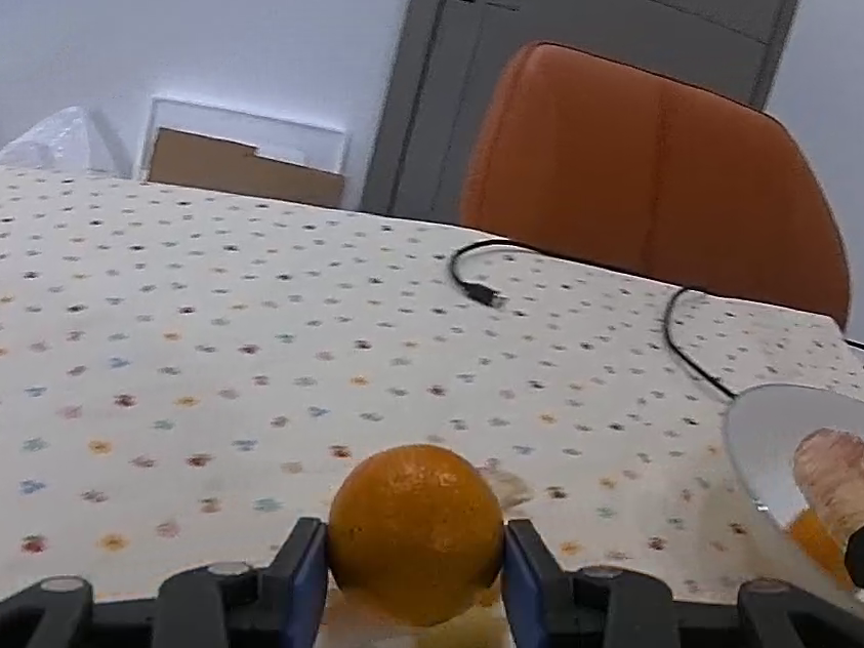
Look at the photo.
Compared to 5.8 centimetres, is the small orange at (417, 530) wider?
no
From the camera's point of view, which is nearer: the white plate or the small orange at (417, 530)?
the small orange
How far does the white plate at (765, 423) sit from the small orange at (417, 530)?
26.0 centimetres
